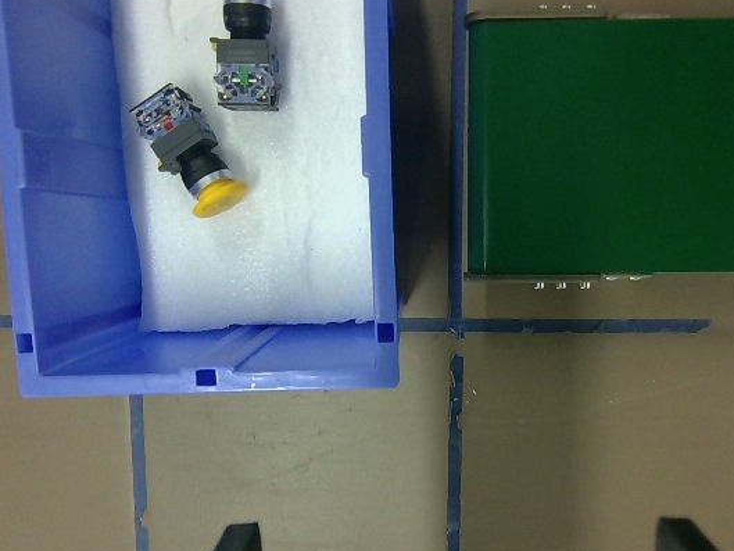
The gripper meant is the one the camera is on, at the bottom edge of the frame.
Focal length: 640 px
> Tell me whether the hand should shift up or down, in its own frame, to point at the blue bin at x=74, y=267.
Up.
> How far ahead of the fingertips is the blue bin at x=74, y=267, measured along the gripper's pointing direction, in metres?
~0.220m.
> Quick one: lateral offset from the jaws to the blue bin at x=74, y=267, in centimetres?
20.6cm to the left.
